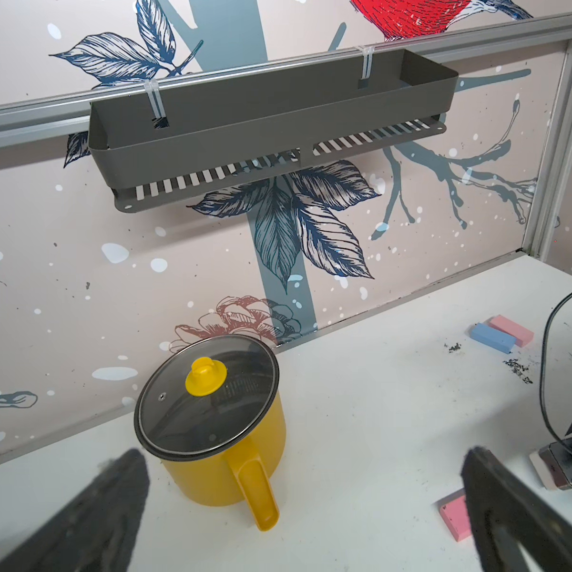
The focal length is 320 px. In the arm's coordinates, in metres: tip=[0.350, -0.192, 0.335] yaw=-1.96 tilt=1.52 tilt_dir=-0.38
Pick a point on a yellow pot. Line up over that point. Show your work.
Yellow pot: at (207, 420)
Spot straight below the gripper: below the image
Offset right in the image ≈ -0.128 m
Offset up in the image ≈ 0.172 m
Image right, in the arm's axes = (cos(yaw), sin(yaw)) = (cos(-1.96), sin(-1.96)) = (-0.379, -0.925)
Image up, in the arm's axes = (-sin(yaw), cos(yaw)) = (0.925, -0.379)
Move = offset right · image right + offset up · image up = -0.128 · (-0.379, -0.925) + 0.172 · (0.925, -0.379) = (0.208, 0.053) m
Goal = tip + move = (0.350, -0.192) + (0.208, 0.053) = (0.558, -0.139) m
Length of the move = √(0.208² + 0.053²) = 0.215 m
Already lined up (within 0.02 m)? 0.215 ≥ 0.02, so no
